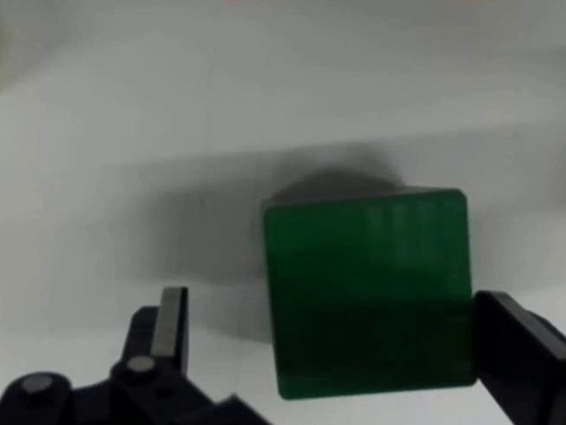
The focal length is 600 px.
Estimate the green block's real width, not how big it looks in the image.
4.9 centimeters.
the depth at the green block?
14.8 centimeters.
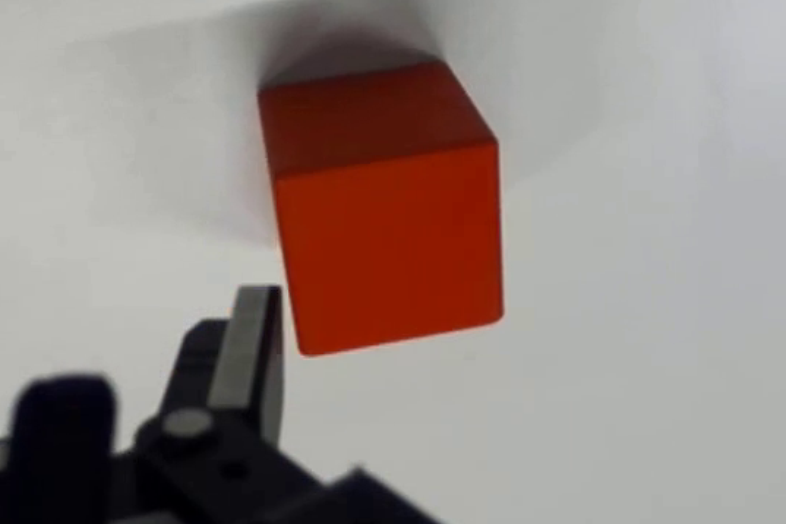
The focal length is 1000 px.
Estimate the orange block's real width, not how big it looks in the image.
4.9 centimeters.
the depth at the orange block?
22.0 centimeters.
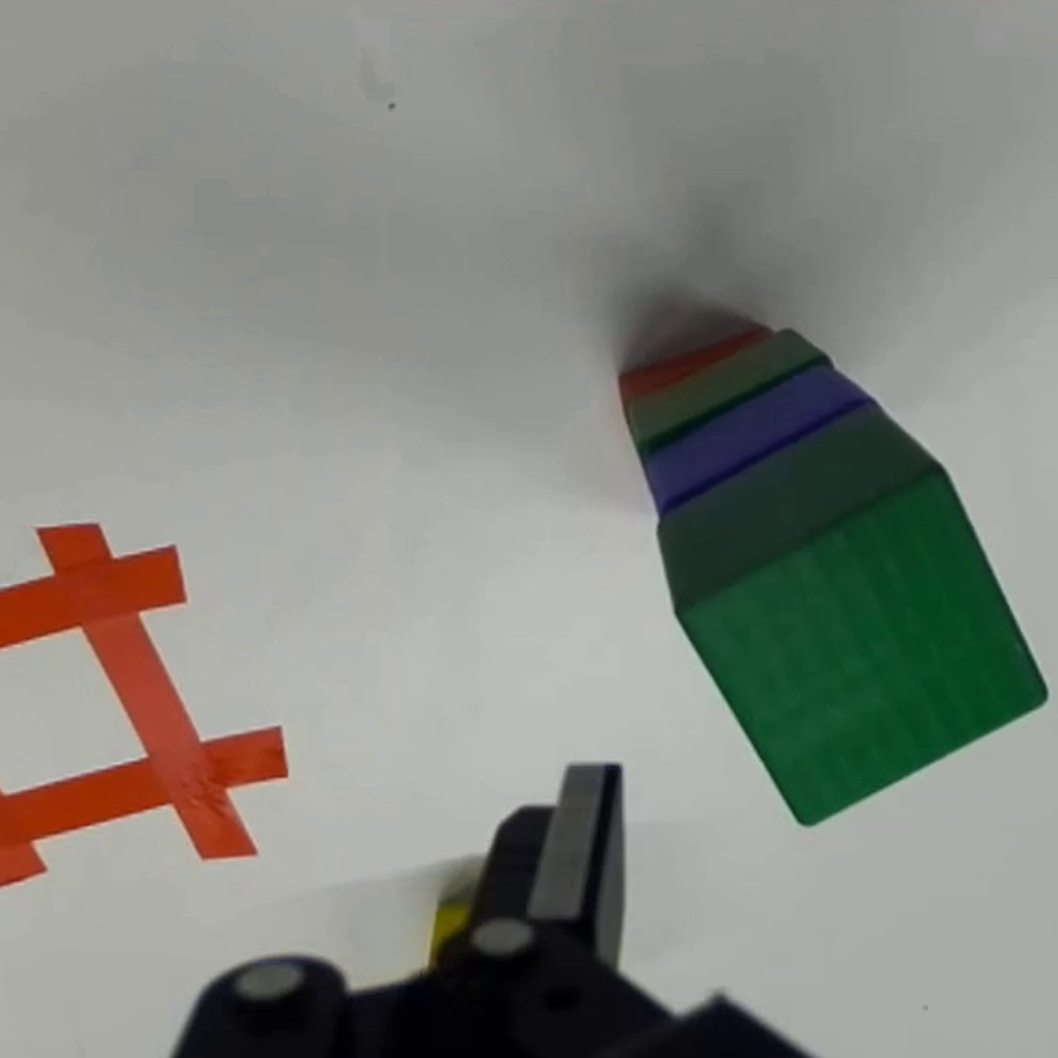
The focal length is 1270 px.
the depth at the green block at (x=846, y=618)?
20.8 centimeters.
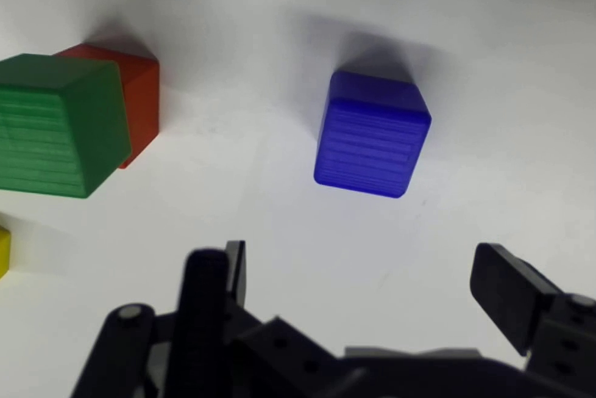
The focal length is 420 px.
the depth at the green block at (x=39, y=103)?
16.3 centimeters.
